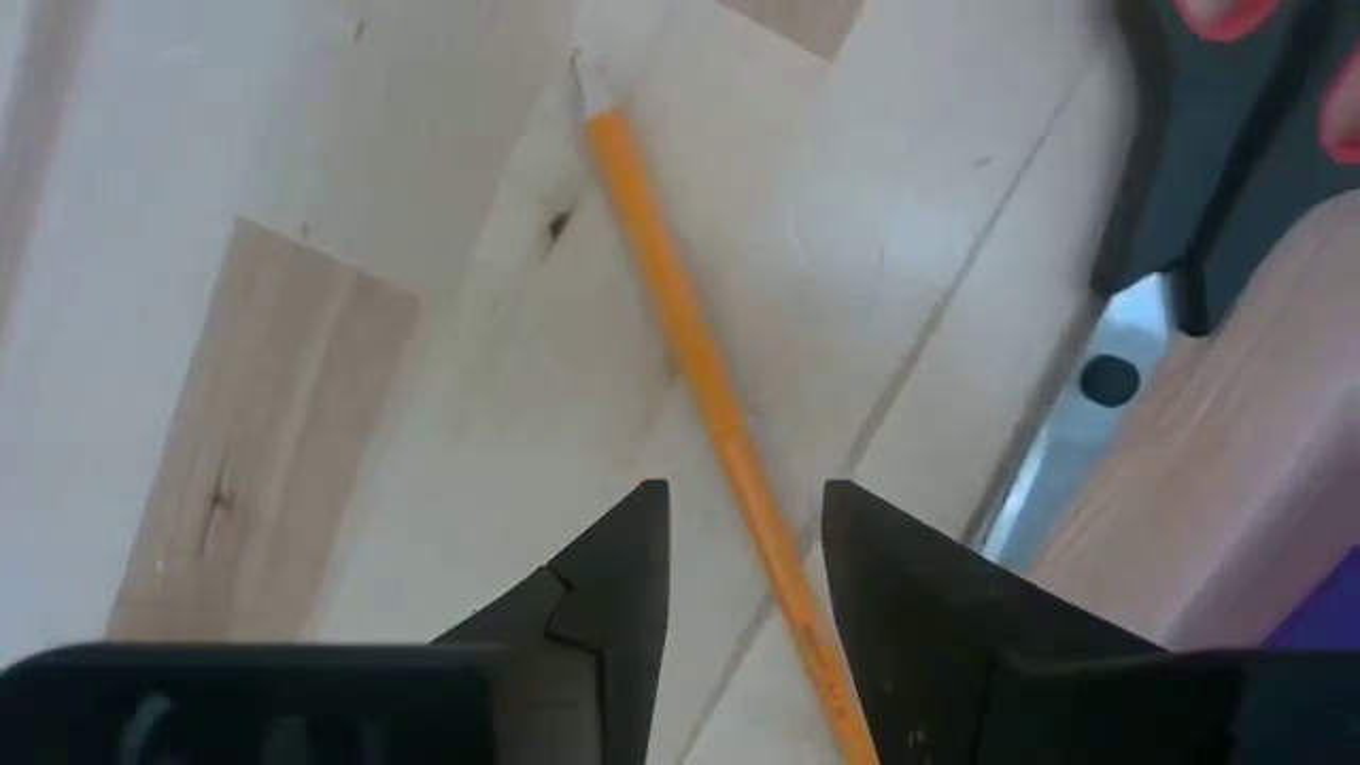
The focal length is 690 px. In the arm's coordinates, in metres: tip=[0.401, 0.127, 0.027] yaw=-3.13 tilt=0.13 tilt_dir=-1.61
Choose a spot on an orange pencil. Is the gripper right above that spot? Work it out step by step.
Orange pencil: pixel (681, 338)
Where the gripper would land: (732, 442)
Error right in the image ≈ -0.011 m
Error up in the image ≈ 0.022 m
Image right, in the arm's axes = (cos(yaw), sin(yaw)) = (cos(-3.13), sin(-3.13)) = (-1.000, -0.012)
Image up, in the arm's axes = (-sin(yaw), cos(yaw)) = (0.012, -1.000)
Move = error right * image right + error up * image up = -0.011 * (-1.000, -0.012) + 0.022 * (0.012, -1.000) = (0.011, -0.022) m
Target = tip + move = (0.401, 0.127) + (0.011, -0.022) = (0.412, 0.105) m
Length of the move = sqrt(0.011^2 + (-0.022)^2) = 0.025 m
Lined up (within 0.02 m)? 0.025 >= 0.02, so no
